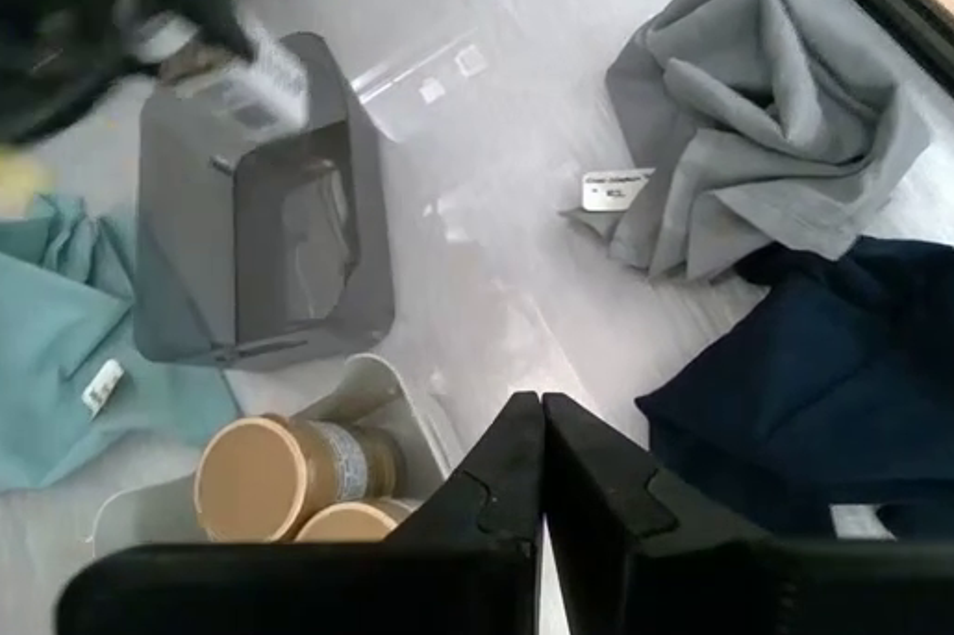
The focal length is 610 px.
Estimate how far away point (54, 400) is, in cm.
43.8
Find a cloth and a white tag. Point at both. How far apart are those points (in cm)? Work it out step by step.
Cloth: pixel (771, 124), depth ≈ 28.9 cm
White tag: pixel (612, 189), depth ≈ 36.5 cm
Difference across the image ≈ 6.3 cm
Depth difference = 36.5 − 28.9 = 7.6 cm
Total distance = √(difference across the image² + depth difference²) = √(6.3² + 7.6²) = 9.9 cm
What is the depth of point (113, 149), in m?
0.513
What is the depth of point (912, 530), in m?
0.271
